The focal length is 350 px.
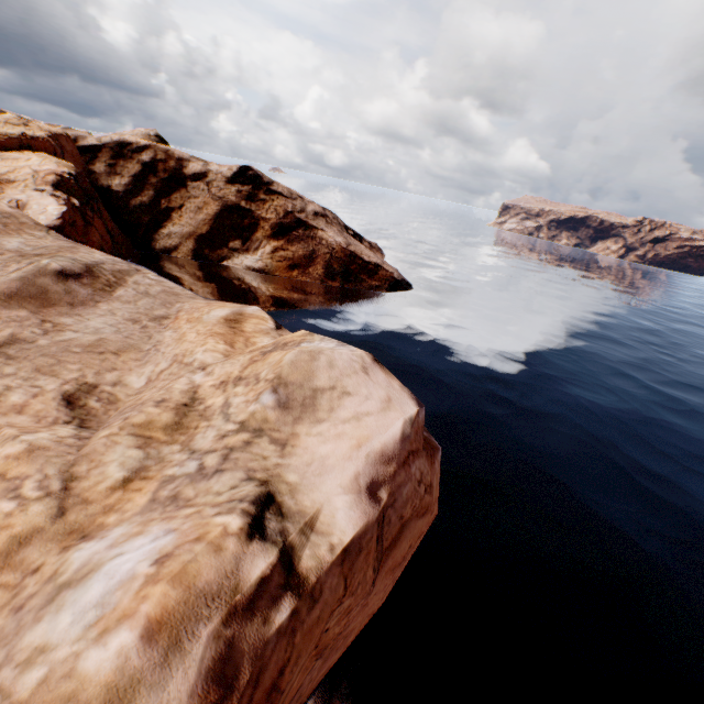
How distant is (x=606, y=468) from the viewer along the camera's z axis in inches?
717

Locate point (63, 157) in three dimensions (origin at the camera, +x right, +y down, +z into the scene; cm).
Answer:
(-2502, -1682, 3050)

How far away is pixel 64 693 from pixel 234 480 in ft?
7.42

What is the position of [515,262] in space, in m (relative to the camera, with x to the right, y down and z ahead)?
(35.44, -19.45, 76.38)

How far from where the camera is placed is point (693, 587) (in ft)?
42.2

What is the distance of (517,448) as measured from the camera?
60.1 feet

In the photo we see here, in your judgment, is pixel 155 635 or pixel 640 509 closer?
pixel 155 635

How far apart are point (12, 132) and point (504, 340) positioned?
141ft

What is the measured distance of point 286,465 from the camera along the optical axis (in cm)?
497

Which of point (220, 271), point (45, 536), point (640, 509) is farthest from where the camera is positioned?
point (220, 271)

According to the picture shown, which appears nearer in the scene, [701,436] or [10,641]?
[10,641]

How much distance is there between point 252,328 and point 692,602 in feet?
57.6

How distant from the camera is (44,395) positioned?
21.1 feet

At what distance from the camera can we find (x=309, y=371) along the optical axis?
621cm

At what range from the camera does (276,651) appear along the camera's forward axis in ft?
10.8

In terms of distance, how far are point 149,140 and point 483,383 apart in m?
43.3

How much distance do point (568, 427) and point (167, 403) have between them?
22.2 metres

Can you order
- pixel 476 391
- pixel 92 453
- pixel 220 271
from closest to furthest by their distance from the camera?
1. pixel 92 453
2. pixel 476 391
3. pixel 220 271

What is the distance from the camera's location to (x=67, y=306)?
26.9 ft

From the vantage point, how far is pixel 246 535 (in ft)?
12.4

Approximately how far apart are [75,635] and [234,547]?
133 centimetres

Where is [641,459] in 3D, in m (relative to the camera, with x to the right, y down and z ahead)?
(16.04, 5.94, 19.48)

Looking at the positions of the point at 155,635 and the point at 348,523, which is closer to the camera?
the point at 155,635
